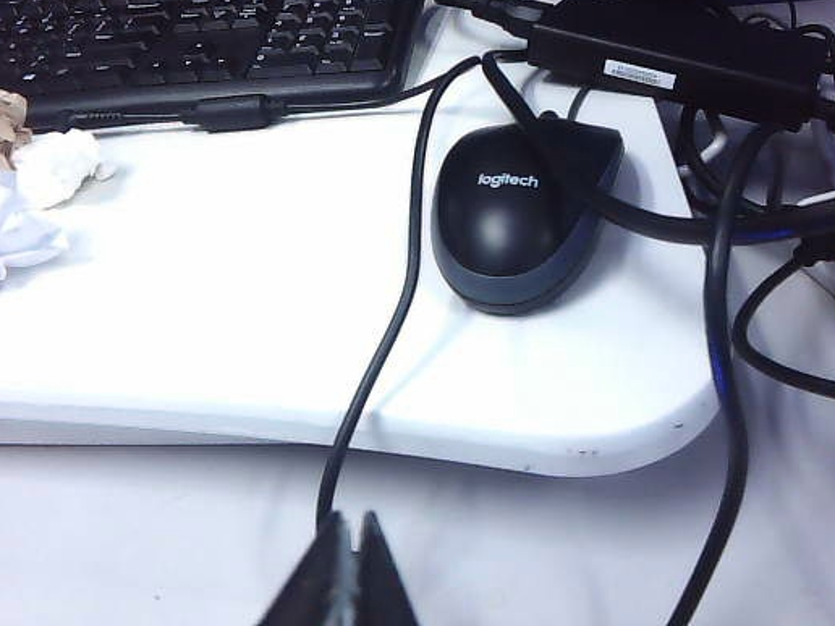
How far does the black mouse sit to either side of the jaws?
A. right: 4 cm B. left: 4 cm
A.
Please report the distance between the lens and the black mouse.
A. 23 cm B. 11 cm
A.
